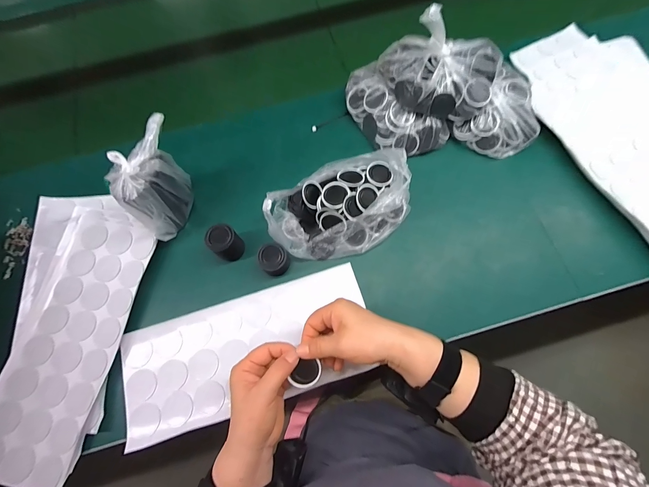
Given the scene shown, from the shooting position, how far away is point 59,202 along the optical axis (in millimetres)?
454

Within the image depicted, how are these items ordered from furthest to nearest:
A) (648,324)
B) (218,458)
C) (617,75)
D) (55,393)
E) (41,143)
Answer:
(648,324)
(41,143)
(617,75)
(55,393)
(218,458)

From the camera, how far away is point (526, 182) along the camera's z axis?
0.459 metres

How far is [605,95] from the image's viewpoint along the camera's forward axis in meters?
0.493

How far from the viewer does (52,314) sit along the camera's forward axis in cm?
41.0

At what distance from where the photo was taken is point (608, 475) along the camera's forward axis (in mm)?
222

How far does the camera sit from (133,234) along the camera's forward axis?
1.473 feet

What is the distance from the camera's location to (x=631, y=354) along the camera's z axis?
1.165 meters

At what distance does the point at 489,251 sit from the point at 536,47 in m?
0.396

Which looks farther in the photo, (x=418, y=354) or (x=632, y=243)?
(x=632, y=243)

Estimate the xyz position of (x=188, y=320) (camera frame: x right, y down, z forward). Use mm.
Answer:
(-181, 103, 399)

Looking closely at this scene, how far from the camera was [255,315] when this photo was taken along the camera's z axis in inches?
15.98

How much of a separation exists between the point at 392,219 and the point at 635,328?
1395 millimetres

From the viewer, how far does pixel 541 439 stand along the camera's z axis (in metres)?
0.255

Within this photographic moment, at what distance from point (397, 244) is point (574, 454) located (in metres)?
0.272

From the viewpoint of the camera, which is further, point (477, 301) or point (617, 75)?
point (617, 75)

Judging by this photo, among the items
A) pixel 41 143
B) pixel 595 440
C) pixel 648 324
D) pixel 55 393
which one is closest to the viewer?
pixel 595 440

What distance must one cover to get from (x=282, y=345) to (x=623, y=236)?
486mm

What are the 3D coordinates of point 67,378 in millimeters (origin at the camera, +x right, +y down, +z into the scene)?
(-334, 175, 387)

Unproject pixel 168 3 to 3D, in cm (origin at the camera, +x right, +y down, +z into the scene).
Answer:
(-57.7, -89.1, 110.5)

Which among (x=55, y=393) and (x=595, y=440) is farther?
(x=55, y=393)

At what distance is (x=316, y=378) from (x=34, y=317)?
15.86 inches

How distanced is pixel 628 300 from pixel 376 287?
1345 millimetres
